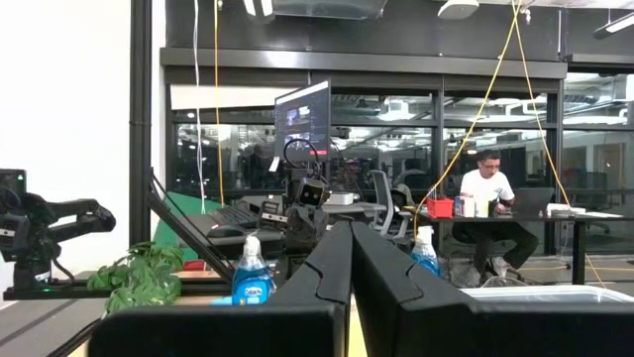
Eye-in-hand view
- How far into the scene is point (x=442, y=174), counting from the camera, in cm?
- Approximately 323.1 cm.
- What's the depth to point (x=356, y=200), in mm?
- 1522 mm or so.
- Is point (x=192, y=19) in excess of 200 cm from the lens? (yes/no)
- yes
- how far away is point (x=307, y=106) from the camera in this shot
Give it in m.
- It's 1.437 m away.
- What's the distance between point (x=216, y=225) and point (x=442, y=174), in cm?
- 263.5 cm
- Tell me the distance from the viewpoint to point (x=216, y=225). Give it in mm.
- Close to 1120 mm.
